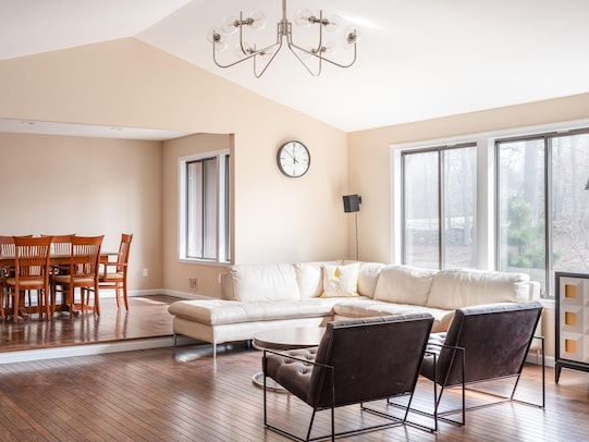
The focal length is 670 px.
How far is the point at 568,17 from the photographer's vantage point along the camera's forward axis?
4.90 m

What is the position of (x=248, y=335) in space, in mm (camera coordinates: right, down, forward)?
(-452, 1136, 6660)

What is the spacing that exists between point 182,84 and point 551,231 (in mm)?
4167

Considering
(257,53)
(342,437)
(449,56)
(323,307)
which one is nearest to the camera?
(342,437)

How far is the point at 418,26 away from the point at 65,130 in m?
5.96

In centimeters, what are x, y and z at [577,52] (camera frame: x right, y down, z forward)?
(226, -134, 535)

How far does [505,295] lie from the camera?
6087 millimetres

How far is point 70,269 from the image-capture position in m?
8.57

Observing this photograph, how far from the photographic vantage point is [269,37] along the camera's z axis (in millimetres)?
6527

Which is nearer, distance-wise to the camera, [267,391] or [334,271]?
[267,391]

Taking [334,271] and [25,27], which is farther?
[334,271]

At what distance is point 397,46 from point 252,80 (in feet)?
7.12

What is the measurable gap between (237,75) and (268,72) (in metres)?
0.44

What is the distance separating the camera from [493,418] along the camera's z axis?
4.55 meters

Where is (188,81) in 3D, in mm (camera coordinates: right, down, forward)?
(-1183, -1567, 7488)

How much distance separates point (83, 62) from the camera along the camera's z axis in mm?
6800

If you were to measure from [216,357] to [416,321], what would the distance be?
2.88 m

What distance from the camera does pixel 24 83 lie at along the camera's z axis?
21.3 feet

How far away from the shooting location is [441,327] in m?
6.16

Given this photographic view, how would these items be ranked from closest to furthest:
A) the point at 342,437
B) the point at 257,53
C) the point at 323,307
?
the point at 342,437
the point at 257,53
the point at 323,307

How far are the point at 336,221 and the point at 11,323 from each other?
4.09m

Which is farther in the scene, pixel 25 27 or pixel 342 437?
pixel 25 27

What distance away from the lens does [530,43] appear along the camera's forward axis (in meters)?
5.40
